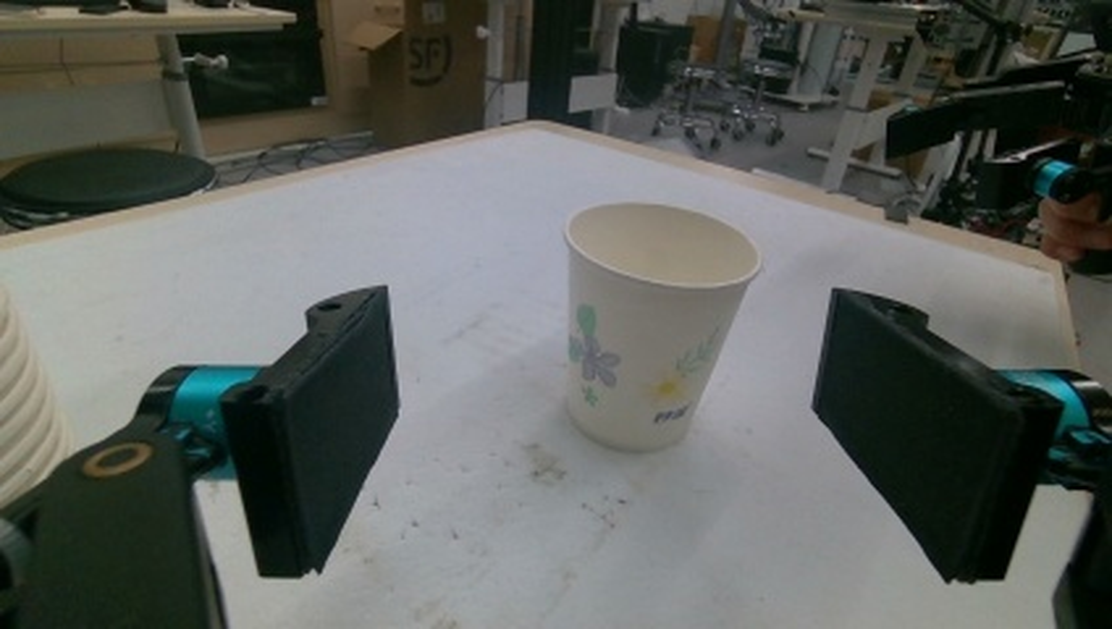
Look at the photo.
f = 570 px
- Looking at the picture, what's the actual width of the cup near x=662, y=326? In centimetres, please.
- Approximately 5.7 centimetres
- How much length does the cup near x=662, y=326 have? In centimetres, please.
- Approximately 9.7 centimetres
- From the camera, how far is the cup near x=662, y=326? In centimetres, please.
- Approximately 18.9 centimetres
